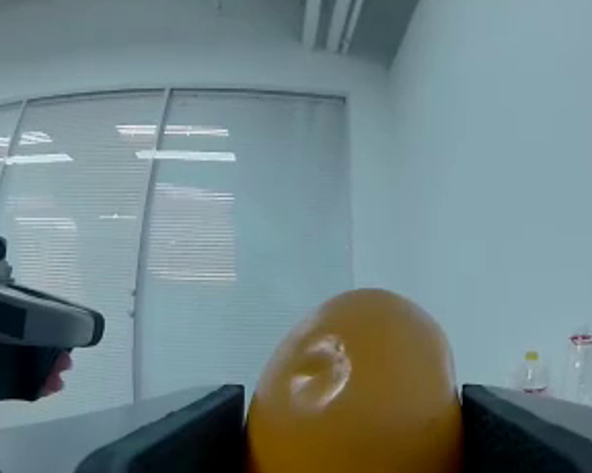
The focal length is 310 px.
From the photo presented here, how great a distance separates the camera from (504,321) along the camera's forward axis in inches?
28.13

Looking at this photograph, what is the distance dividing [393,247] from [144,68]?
194.2 centimetres

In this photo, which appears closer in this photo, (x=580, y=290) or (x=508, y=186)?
(x=580, y=290)

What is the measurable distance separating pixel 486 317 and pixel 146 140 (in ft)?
6.247

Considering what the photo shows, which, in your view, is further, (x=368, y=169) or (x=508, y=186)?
(x=368, y=169)

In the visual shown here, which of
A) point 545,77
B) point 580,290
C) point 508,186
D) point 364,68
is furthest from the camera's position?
point 364,68

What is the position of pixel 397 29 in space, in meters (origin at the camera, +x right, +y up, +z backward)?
(0.682, 1.506, -1.916)

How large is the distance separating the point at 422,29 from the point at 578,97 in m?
1.158

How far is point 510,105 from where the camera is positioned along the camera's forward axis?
704 mm

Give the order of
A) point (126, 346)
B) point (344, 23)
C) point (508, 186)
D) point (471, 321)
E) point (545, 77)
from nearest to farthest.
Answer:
point (545, 77)
point (508, 186)
point (471, 321)
point (126, 346)
point (344, 23)

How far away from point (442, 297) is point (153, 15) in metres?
2.643

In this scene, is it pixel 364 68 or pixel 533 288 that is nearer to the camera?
pixel 533 288

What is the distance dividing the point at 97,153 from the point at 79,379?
4.108 feet

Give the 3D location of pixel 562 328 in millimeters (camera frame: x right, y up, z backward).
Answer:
(566, -204, -506)

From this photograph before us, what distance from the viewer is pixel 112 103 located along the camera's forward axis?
180.7 centimetres

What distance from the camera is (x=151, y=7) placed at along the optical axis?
2002 mm

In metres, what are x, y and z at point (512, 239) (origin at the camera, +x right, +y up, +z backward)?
(0.575, -0.009, -0.703)

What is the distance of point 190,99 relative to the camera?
1.822 meters

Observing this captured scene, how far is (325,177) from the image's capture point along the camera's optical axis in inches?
67.80

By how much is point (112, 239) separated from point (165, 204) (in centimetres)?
34.6

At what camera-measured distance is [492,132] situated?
79.9cm

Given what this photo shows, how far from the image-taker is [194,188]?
169.3 cm

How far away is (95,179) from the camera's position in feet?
5.550
